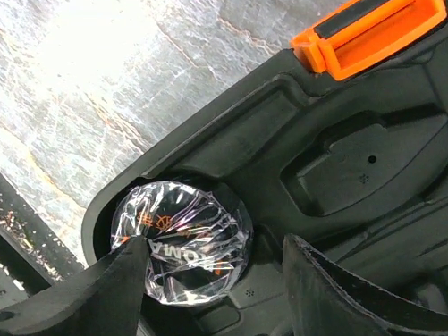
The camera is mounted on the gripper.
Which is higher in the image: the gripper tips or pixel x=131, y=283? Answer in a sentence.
The gripper tips are higher in the image.
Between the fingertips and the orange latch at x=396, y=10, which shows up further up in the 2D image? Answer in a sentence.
The orange latch at x=396, y=10 is further up in the 2D image.
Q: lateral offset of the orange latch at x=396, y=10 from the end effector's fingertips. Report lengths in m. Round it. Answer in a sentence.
The lateral move that lines the hand up with the orange latch at x=396, y=10 is 0.05 metres right.
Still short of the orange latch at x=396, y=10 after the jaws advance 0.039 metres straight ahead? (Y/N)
N
